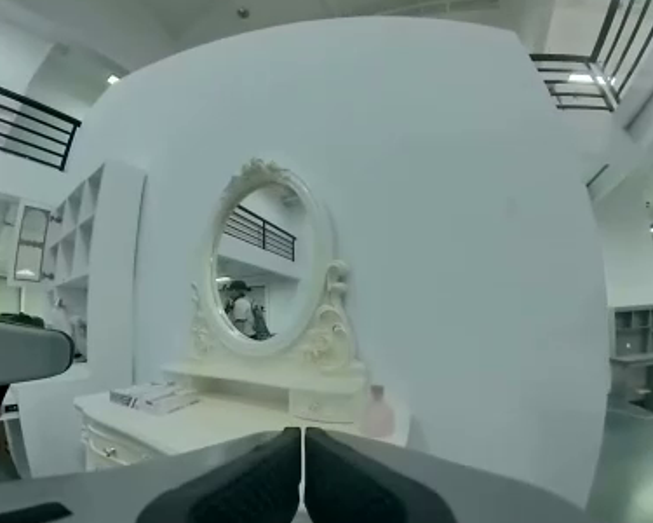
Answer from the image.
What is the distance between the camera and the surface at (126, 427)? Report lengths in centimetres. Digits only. 43.9
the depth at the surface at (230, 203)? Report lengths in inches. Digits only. 38.6
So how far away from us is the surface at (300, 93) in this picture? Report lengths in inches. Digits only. 40.1
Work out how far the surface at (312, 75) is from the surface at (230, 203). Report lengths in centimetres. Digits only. 64.5
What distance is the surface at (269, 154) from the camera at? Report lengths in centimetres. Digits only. 99.3
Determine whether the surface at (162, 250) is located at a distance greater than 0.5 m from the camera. Yes.
